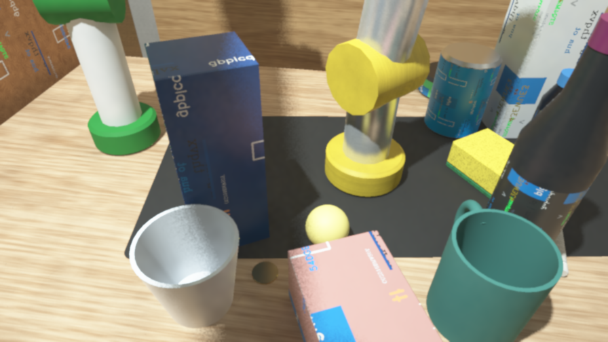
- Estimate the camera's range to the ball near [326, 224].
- 36.5 centimeters
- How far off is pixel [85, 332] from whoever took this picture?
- 32.3 centimeters
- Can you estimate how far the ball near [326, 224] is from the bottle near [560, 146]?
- 19.5 centimeters
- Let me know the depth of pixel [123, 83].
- 46.7 centimeters
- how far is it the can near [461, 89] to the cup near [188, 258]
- 37.7 centimeters
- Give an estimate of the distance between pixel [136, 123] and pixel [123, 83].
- 5.3 centimeters
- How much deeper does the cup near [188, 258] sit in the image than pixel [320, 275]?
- 5.8 centimeters
